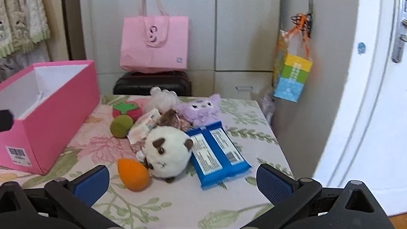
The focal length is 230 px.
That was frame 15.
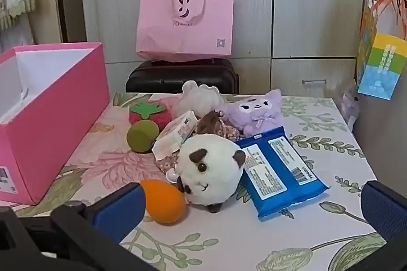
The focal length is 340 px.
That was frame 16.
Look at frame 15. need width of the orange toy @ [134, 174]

About 3.9 centimetres.

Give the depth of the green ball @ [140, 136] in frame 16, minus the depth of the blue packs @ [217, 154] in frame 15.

6.9 centimetres.

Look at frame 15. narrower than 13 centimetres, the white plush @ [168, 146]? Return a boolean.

True

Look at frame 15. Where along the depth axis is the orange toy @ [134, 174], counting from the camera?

About 30.2 centimetres.

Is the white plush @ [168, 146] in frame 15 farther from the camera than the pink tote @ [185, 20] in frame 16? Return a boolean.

False

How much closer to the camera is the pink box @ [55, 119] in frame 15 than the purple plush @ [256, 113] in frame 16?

11.1 centimetres.

